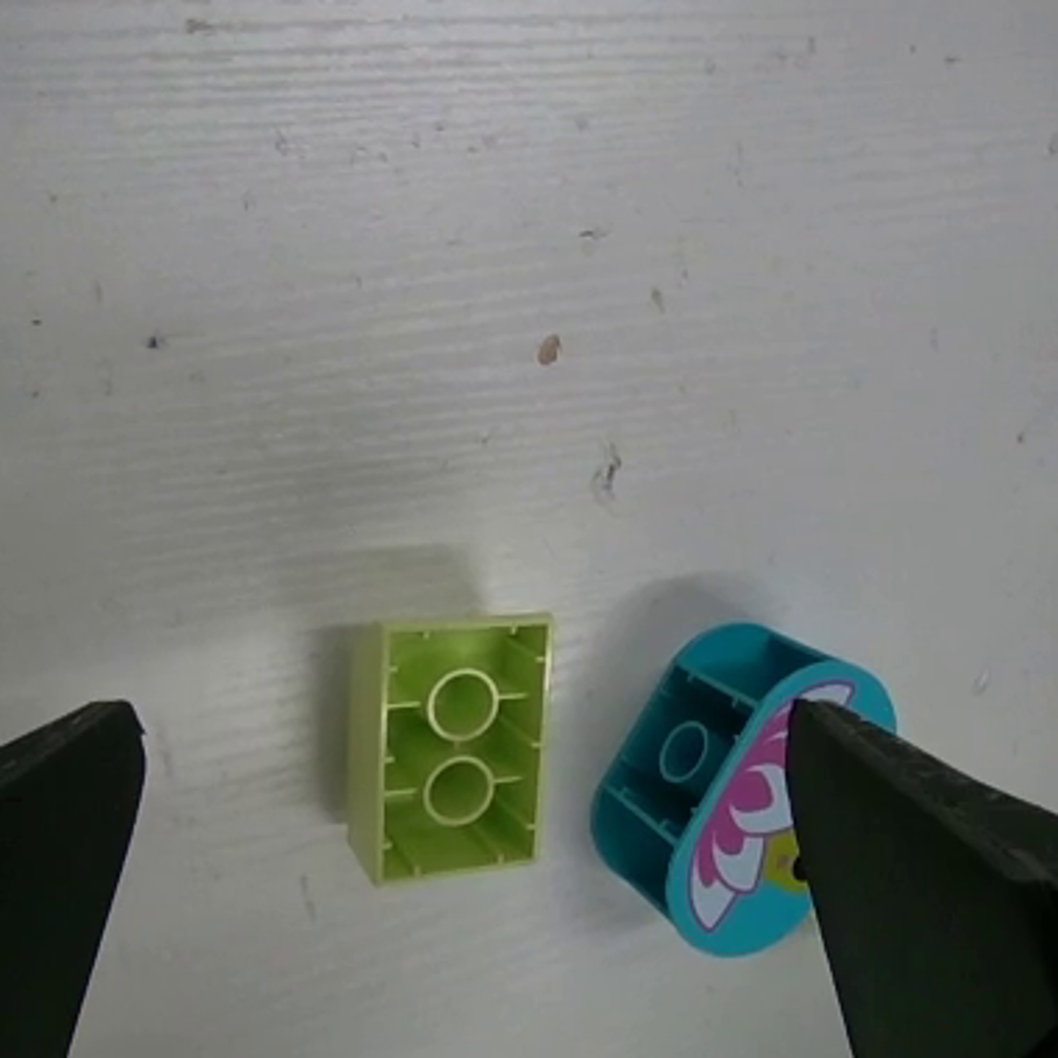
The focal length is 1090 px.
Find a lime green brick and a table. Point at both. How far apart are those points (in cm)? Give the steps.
Lime green brick: pixel (452, 747), depth ≈ 19.2 cm
Table: pixel (435, 201), depth ≈ 18.8 cm
Difference in the image plane ≈ 9.5 cm
Depth difference = 19.2 - 18.8 = 0.4 cm
Distance = √(difference in the image plane² + depth difference²) = √(9.5² + 0.4²) = 9.5 cm
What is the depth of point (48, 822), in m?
0.122
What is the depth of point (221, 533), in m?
0.187
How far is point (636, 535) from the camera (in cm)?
21.9
